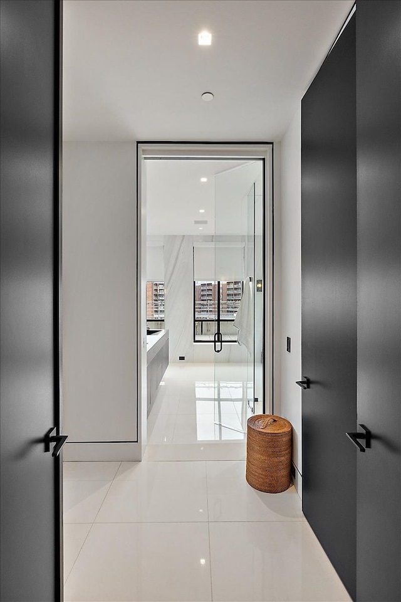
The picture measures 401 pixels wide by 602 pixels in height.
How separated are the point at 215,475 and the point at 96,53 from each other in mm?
2795

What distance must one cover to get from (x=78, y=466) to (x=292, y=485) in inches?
64.9

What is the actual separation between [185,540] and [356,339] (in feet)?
4.79

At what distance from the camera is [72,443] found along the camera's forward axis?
9.55ft

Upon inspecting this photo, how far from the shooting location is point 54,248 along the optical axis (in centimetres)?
134

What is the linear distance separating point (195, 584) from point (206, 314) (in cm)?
584

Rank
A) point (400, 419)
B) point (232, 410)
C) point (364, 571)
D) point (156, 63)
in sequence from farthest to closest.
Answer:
point (232, 410) > point (156, 63) > point (364, 571) > point (400, 419)

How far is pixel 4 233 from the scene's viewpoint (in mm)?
934

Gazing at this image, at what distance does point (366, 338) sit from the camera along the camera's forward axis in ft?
3.90

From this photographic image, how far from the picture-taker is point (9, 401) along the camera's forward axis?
0.95 meters

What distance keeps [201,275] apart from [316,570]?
603 cm

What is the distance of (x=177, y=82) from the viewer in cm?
208

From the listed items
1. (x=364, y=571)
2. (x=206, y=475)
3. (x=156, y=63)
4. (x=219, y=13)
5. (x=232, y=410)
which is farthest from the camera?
(x=232, y=410)

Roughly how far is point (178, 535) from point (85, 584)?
1.78ft

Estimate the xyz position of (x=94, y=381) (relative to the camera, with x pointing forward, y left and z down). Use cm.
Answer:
(292, 87, 66)

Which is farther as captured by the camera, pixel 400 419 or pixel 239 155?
pixel 239 155

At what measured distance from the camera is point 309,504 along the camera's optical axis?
210 centimetres

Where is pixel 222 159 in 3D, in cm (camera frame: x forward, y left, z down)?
(304, -19, -121)

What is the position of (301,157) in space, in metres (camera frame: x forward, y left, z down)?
(2.27, -0.64, -0.91)

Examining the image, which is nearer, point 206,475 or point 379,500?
point 379,500

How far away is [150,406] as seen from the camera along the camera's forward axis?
159 inches

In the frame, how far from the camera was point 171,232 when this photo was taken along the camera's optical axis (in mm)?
7094

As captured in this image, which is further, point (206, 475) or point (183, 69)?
point (206, 475)
